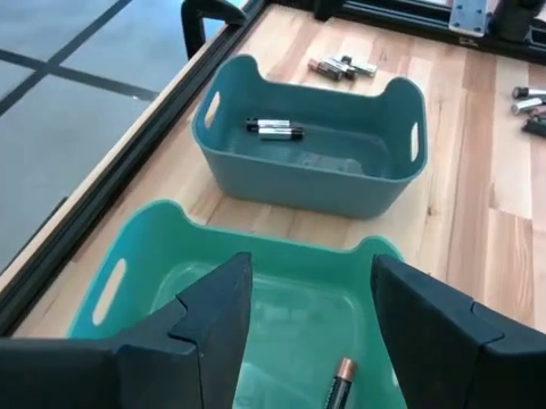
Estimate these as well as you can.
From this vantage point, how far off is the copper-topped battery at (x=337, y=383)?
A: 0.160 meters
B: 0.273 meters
B: 0.273 meters

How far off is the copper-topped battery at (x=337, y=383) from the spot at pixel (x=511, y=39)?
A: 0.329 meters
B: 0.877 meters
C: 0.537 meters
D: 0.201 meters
C: 0.537 meters

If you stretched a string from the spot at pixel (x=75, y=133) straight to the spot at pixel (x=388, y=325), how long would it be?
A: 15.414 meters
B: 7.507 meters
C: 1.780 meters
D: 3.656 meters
C: 1.780 meters

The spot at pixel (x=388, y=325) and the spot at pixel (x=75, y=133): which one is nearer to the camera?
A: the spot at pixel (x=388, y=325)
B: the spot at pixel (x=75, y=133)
A: the spot at pixel (x=388, y=325)

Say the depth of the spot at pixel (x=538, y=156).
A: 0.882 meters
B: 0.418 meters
B: 0.418 meters

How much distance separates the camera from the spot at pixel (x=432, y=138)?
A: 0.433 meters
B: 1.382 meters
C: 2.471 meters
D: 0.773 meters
A: 0.433 meters

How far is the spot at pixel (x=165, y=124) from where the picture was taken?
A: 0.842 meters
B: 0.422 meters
B: 0.422 meters

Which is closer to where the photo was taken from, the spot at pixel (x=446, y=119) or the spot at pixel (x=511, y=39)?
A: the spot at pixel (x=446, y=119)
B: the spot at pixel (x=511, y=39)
A: the spot at pixel (x=446, y=119)

